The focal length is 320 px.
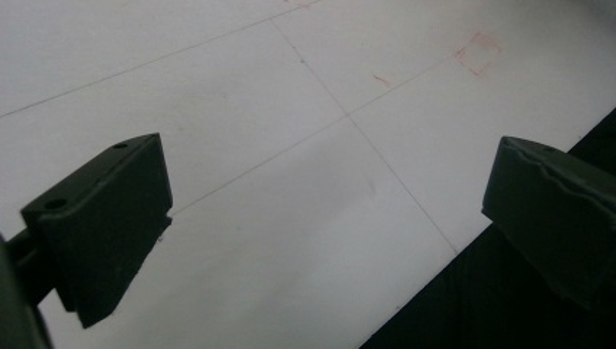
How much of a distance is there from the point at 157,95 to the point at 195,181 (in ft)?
0.196

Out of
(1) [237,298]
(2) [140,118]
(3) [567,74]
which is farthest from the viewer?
(3) [567,74]

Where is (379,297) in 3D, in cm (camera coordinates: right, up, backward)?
(3.8, -6.6, -16.8)

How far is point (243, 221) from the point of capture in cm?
16.9

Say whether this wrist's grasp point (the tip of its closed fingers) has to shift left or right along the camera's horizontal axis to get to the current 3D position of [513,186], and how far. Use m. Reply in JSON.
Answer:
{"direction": "right", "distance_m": 0.047}

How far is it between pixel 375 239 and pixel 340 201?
2.9cm

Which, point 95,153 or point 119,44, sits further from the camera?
point 119,44

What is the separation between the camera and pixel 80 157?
0.164m

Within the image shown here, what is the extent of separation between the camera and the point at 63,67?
0.594 feet

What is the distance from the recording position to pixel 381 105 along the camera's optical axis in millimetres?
216

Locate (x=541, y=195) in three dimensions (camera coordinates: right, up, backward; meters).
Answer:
(0.053, -0.005, -0.071)

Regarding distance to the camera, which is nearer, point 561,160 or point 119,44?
point 561,160

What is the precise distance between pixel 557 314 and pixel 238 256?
18.5cm

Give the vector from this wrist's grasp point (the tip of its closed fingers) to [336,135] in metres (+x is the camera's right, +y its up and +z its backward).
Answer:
(0.013, 0.020, -0.092)

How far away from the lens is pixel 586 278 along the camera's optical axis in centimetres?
6.3

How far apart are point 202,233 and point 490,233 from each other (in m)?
0.170

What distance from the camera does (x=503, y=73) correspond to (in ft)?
0.824

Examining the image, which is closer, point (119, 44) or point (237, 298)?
point (237, 298)

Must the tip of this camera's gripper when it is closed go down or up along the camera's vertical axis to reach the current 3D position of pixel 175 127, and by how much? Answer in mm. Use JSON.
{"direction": "up", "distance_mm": 23}

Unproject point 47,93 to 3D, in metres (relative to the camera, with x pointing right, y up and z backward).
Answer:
(-0.145, 0.045, -0.173)

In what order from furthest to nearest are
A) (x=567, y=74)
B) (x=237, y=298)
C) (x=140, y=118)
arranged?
(x=567, y=74) → (x=140, y=118) → (x=237, y=298)

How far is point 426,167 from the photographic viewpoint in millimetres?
204

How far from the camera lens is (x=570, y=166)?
0.228ft

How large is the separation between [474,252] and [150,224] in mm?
180

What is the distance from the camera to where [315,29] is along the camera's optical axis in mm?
230

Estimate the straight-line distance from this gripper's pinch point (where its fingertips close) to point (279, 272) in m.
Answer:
0.081

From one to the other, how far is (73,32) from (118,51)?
2.9 centimetres
